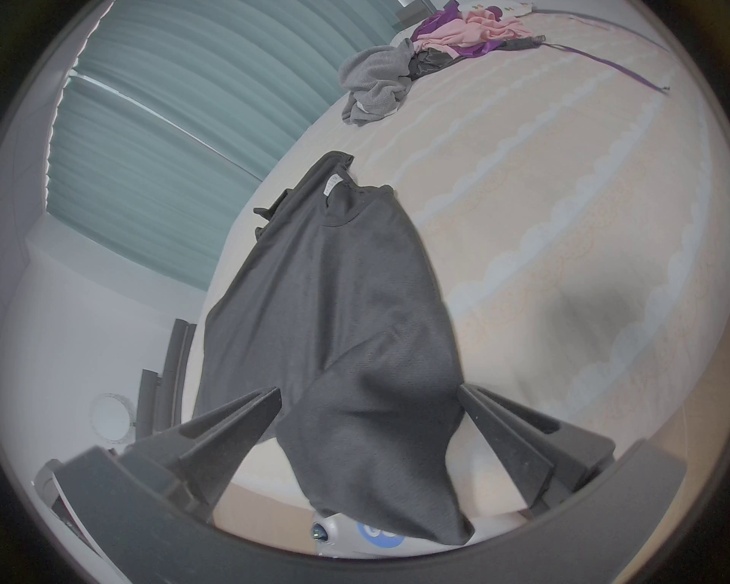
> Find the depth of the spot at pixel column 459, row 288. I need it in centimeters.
11.1 cm
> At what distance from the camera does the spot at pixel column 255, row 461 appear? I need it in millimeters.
171 mm
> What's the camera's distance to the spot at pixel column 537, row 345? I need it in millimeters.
74 mm
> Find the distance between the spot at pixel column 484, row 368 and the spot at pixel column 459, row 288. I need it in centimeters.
4.8 cm
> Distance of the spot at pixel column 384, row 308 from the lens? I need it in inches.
5.2 in
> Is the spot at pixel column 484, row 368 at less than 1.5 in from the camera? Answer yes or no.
no
